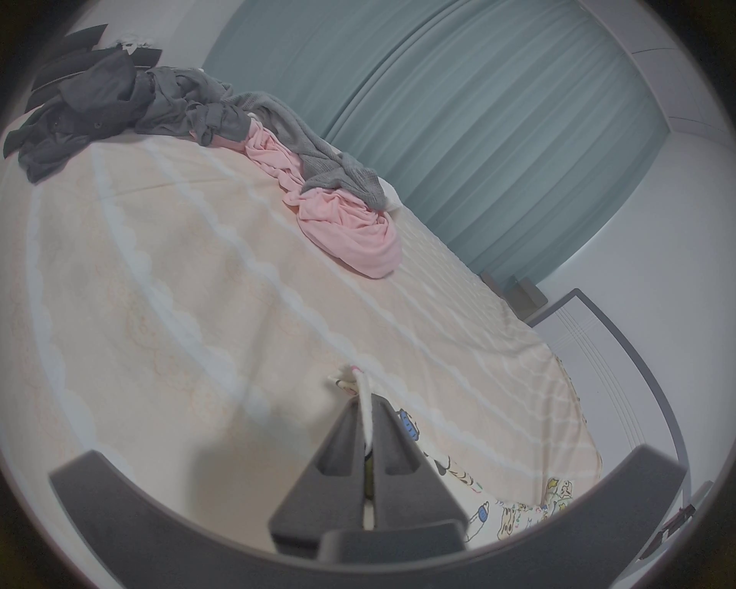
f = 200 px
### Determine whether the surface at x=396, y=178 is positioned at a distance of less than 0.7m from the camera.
Nope.

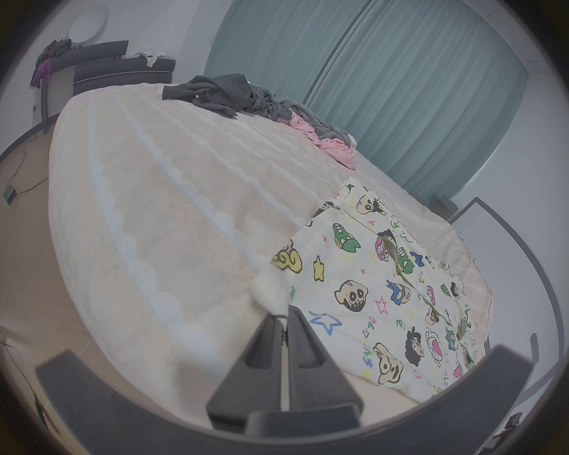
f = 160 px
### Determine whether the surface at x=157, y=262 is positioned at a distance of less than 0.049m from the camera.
Nope.

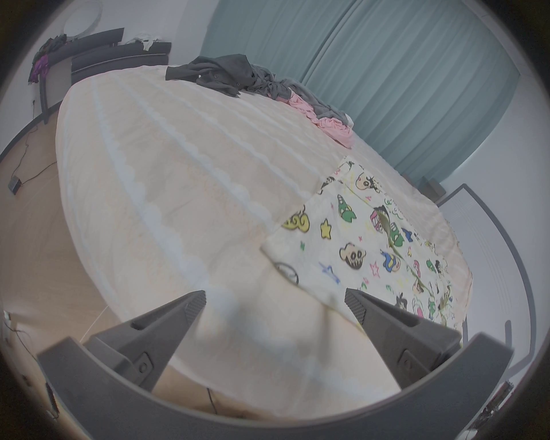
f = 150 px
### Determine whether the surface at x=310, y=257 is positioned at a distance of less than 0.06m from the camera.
Nope.

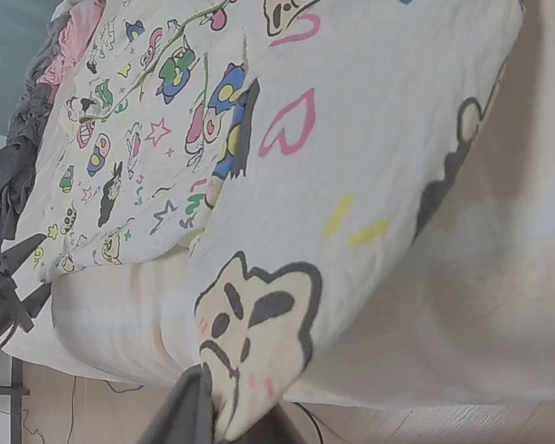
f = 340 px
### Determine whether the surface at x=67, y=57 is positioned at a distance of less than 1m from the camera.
Yep.

